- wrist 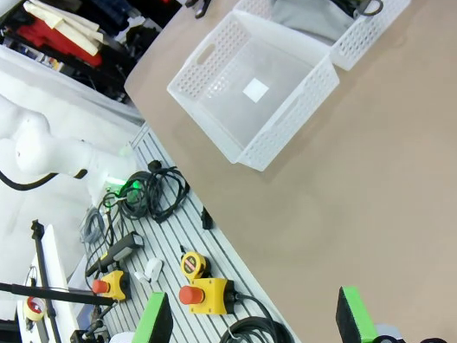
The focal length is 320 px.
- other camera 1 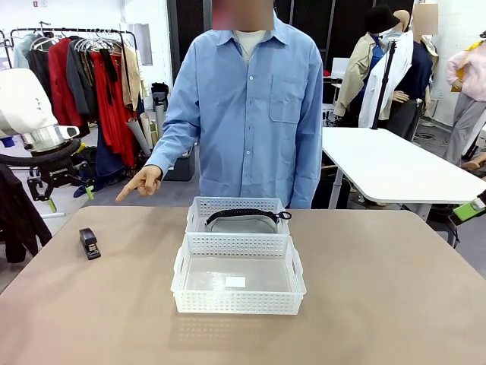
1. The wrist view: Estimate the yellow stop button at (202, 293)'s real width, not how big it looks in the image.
7.0 cm.
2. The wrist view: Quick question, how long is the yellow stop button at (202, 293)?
11.0 cm.
